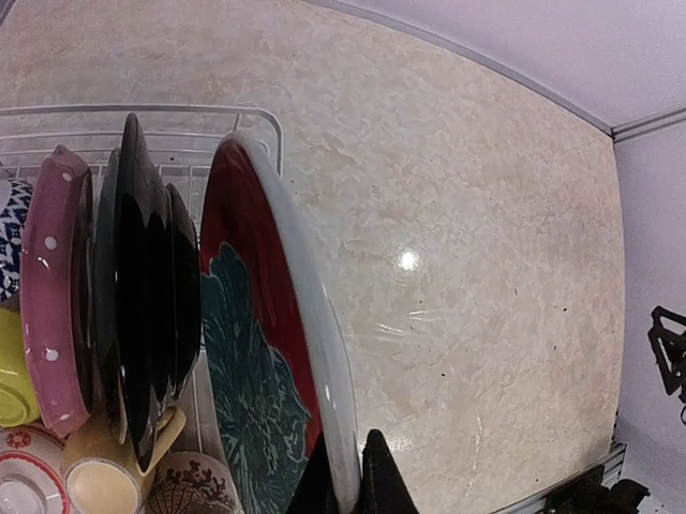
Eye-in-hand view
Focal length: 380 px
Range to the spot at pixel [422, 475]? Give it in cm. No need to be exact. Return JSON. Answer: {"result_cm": 42}
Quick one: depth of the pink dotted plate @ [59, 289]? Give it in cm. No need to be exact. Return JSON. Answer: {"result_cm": 14}
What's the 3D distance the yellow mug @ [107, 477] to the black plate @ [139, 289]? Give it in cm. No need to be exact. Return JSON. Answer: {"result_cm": 16}
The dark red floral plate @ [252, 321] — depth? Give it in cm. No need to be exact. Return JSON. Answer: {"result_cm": 15}
